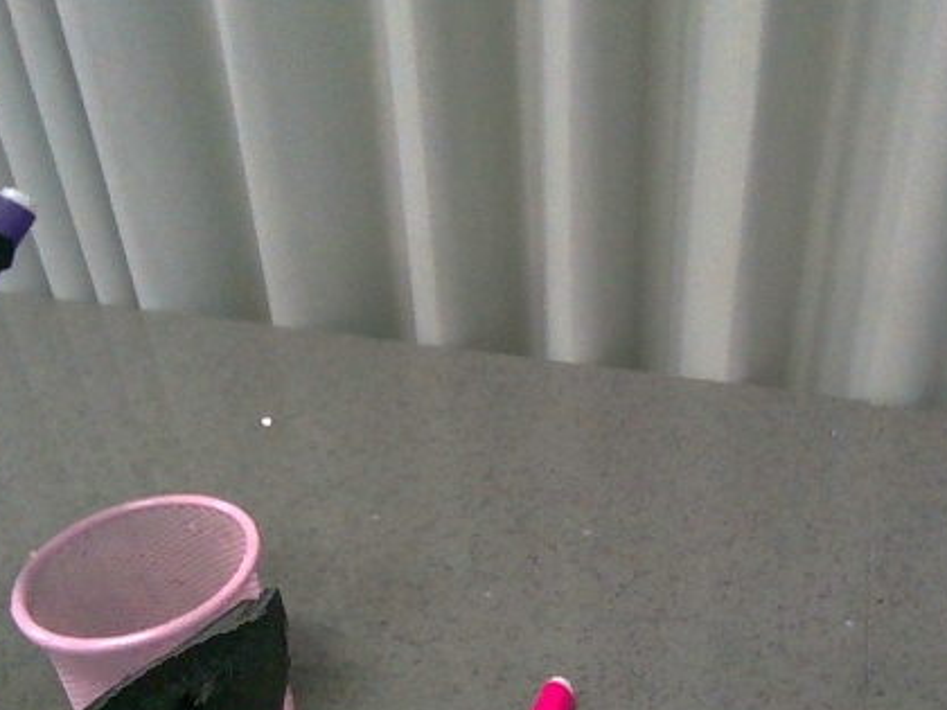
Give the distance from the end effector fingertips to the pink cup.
Roughly 35.0 cm
